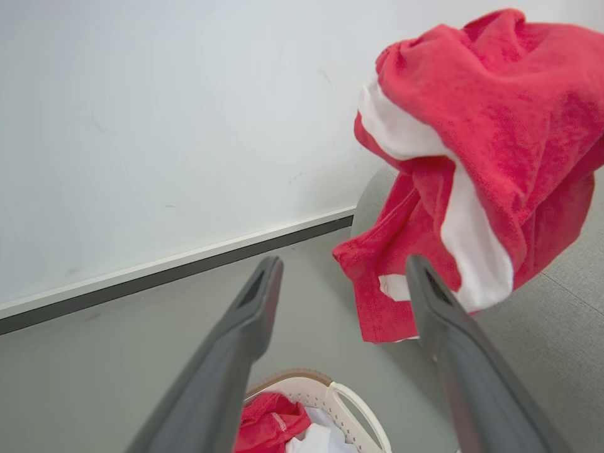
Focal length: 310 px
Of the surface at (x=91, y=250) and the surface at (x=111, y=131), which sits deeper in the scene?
I think the surface at (x=91, y=250).
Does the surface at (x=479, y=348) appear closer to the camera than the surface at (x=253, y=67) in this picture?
Yes.
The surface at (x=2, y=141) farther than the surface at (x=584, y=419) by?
Something like 166 mm.
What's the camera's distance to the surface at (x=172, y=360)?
I'd estimate 601 mm.
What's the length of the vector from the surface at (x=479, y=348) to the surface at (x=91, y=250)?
730 mm or so.
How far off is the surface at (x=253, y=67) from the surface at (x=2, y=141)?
~410 mm
